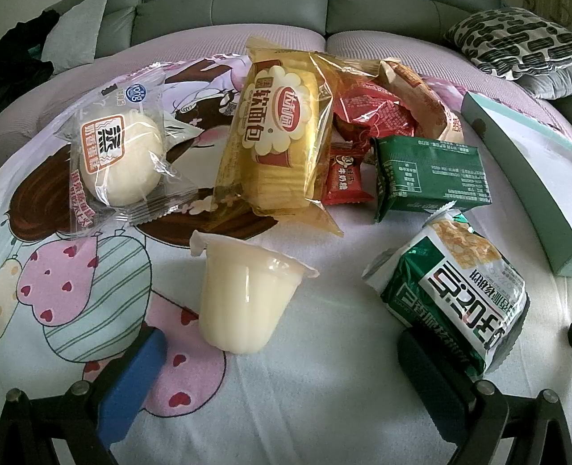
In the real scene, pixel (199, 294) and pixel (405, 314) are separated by 3.5 inches, point to point.
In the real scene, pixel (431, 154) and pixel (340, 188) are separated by 2.3 inches, point to point.
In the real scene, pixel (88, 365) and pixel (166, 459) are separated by 2.1 inches, point to point.
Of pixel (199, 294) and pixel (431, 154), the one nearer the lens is pixel (199, 294).
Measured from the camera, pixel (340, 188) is 5.7 inches away.
